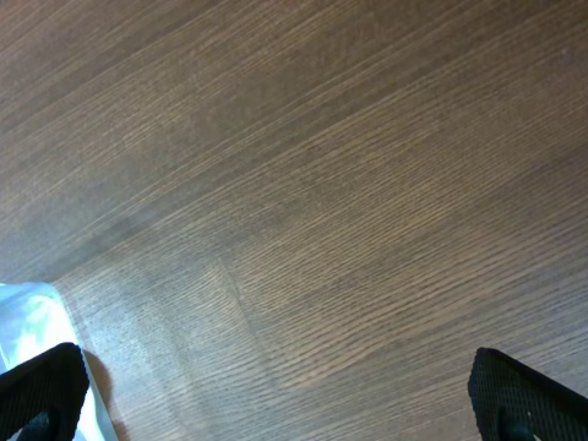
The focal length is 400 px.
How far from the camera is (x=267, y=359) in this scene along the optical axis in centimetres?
26.2

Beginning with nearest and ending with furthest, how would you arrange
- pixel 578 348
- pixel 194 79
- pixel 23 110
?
pixel 578 348, pixel 194 79, pixel 23 110

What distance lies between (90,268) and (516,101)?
0.310m

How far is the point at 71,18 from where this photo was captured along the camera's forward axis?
12.06 inches

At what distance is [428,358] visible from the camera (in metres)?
0.243

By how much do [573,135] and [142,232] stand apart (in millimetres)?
282

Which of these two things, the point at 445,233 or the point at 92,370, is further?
the point at 92,370

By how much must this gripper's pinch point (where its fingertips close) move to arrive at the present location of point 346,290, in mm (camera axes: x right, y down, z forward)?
(37, 10, 160)

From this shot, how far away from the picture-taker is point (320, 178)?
261mm

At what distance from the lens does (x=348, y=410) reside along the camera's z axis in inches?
9.86

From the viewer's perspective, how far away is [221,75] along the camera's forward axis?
0.915 ft

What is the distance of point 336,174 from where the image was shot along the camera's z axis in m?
0.260

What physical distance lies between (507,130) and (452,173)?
4.0cm

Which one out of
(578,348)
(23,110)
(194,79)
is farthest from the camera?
(23,110)

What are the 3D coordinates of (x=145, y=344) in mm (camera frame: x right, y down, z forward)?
(-107, 89, 280)

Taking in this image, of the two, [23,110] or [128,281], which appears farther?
[23,110]

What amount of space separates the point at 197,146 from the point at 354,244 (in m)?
0.129

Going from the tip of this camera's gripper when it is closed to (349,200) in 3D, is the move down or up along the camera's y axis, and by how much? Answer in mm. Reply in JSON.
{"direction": "up", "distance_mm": 47}

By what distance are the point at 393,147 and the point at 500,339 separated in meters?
0.130

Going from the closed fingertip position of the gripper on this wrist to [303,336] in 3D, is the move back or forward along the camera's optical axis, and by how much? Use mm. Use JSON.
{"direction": "forward", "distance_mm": 163}

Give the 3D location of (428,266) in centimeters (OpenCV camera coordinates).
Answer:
(8.1, 2.8, 24.6)

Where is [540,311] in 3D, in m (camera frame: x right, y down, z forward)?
(0.141, 0.052, 0.233)

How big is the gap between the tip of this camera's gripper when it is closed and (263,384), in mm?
183

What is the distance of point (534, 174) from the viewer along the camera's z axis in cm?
23.7

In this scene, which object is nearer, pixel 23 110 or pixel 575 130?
pixel 575 130

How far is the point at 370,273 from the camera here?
252mm

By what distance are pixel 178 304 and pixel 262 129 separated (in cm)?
13.5
